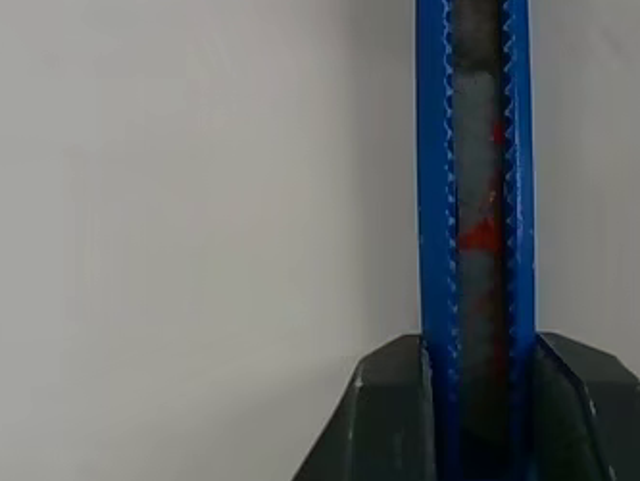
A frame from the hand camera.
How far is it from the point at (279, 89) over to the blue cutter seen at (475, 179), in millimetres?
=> 31 millimetres
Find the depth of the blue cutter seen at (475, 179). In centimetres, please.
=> 9.4 centimetres
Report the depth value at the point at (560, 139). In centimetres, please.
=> 9.8 centimetres
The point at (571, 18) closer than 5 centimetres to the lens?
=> nope
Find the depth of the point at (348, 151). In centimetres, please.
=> 10.3 centimetres
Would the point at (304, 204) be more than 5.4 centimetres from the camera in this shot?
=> yep
